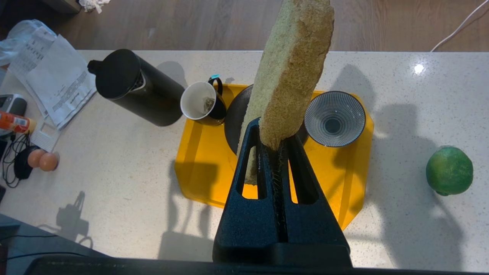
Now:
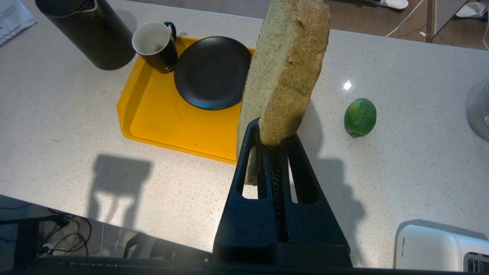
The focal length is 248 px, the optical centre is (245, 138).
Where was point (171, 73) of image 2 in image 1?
[222, 125]
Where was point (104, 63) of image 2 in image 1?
[160, 121]
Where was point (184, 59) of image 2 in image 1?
[232, 109]
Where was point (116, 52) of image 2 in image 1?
[169, 111]
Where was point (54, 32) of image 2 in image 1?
hidden
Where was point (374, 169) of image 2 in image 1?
[474, 235]
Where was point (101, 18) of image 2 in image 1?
[152, 89]
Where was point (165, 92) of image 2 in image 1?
[217, 147]
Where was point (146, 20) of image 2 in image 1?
[192, 69]
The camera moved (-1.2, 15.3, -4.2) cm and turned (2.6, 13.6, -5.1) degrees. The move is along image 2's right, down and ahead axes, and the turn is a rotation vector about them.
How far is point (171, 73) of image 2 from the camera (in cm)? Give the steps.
In image 1: (222, 125)
Lens distortion: small
Corrected for the turn = (222, 125) rotated by (-2.6, -13.6, 5.1) degrees = (161, 131)
Disparity in y = 131 - 73 = 58 px
Pixels from centre = 131 - 138 = -7 px
Depth = (focal length * move down - pixels from centre * move ahead) / disparity = (248 * 15.3 - (-7) * (-4.2)) / 58 = (3794.4 - 29.4) / 58 = 3765 / 58 = 64.9 cm
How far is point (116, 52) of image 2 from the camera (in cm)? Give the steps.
In image 1: (169, 111)
Lens distortion: small
Corrected for the turn = (169, 111) rotated by (-2.6, -13.6, 5.1) degrees = (101, 110)
Disparity in y = 110 - 52 = 58 px
Pixels from centre = 110 - 138 = -28 px
Depth = (focal length * move down - pixels from centre * move ahead) / disparity = (248 * 15.3 - (-28) * (-4.2)) / 58 = (3794.4 - 117.6) / 58 = 3676.8 / 58 = 63.4 cm
